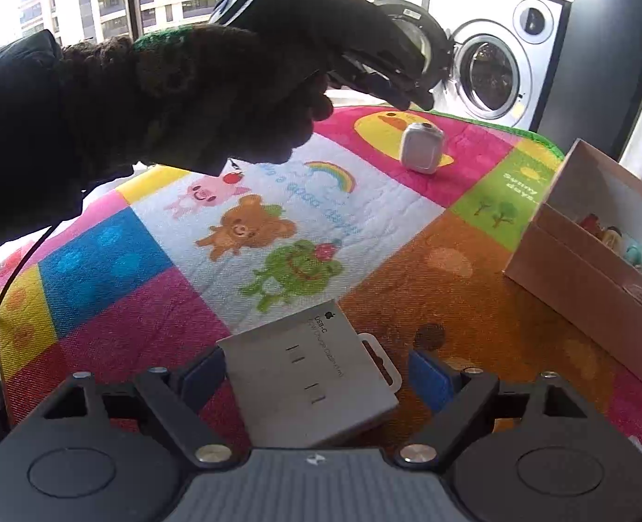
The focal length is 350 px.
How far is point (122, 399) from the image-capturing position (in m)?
0.076

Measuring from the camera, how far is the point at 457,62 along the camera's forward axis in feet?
4.278

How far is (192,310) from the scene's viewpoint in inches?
8.03

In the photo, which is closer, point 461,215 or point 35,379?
point 35,379

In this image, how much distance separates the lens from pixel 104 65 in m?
0.143

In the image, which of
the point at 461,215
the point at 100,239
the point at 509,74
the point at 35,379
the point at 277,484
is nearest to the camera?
the point at 277,484

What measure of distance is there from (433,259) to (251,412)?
0.579ft

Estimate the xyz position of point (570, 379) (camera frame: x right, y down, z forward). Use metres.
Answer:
(0.164, 0.076, 0.176)

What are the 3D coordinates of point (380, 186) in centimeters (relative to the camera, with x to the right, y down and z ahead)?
(5.2, -6.6, 30.1)

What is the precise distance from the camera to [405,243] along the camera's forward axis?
254mm

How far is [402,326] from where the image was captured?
204 millimetres

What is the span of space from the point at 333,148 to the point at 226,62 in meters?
0.176

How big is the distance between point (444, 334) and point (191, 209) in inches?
8.29

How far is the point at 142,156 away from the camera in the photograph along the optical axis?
0.611 feet

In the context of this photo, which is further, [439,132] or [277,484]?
[439,132]

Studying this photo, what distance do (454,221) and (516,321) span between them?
0.103 metres

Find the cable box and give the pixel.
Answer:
(312, 383)

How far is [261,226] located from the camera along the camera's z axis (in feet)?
0.840
